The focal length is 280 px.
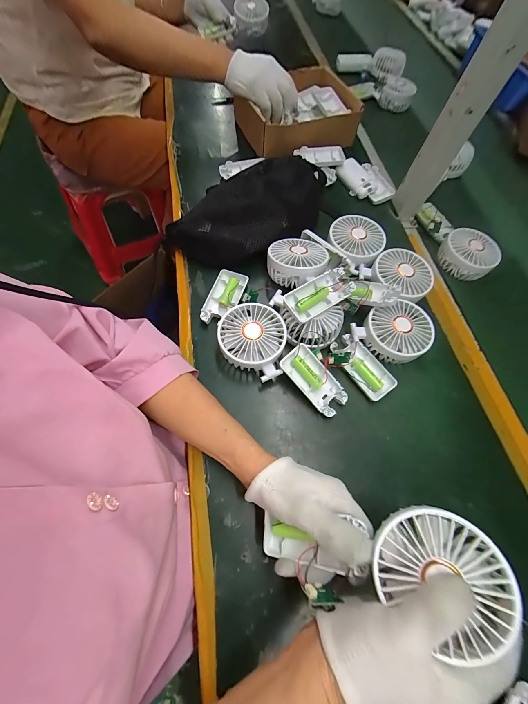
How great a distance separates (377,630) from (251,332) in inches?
11.20

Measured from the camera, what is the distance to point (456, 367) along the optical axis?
403 millimetres

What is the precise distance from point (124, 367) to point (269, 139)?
0.52 meters

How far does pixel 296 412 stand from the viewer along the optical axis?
0.36 meters

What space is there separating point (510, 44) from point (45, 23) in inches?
32.36

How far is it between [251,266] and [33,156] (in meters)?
1.87

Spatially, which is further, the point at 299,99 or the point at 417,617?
the point at 299,99

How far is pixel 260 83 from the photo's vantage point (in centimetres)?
51.1

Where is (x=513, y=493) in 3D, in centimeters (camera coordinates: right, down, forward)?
(29.6, 16.8, 33.6)

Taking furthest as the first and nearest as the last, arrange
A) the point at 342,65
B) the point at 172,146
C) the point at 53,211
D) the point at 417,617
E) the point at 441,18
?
the point at 53,211, the point at 441,18, the point at 342,65, the point at 172,146, the point at 417,617

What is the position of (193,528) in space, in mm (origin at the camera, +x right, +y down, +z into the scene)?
(-77, 192, 307)

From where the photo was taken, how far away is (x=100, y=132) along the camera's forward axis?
2.692 ft

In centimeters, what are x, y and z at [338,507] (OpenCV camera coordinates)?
(6.5, 13.5, 24.5)

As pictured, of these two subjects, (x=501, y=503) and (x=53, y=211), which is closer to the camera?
(x=501, y=503)

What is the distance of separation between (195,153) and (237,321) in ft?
1.42

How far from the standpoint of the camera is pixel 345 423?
36.3 centimetres

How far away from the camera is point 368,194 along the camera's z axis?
523mm

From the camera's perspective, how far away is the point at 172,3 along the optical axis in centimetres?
70.0

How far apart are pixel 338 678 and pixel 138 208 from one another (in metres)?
1.55

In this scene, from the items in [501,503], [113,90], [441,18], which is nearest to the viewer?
[501,503]

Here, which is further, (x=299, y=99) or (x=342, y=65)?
(x=342, y=65)

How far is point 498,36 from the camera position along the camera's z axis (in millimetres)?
304

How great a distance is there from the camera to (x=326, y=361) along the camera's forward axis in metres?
0.37
